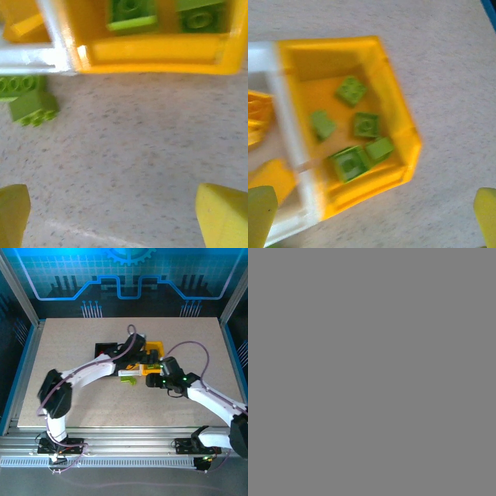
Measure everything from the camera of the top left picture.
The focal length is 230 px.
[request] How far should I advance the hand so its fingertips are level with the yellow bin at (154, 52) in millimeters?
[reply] Roughly 92 mm.
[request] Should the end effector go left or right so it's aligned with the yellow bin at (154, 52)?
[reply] It's right for the yellow bin at (154, 52).
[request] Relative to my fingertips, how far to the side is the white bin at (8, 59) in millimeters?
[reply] Roughly 90 mm to the left.
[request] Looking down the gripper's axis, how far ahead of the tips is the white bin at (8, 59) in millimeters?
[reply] Approx. 132 mm.
